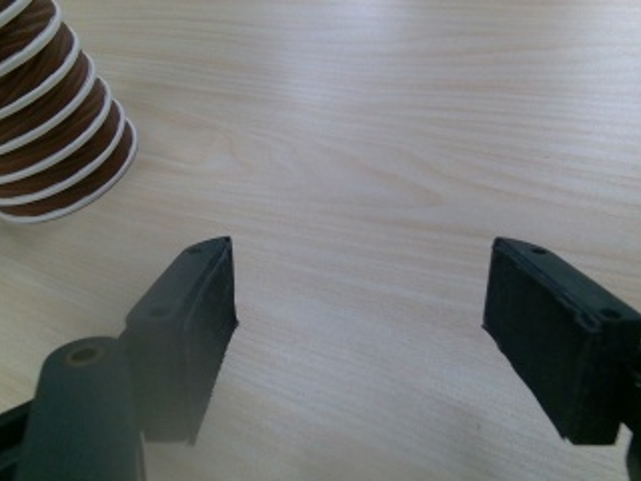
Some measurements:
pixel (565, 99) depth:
0.220 meters
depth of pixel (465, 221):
0.186 meters
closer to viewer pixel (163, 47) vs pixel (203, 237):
pixel (203, 237)
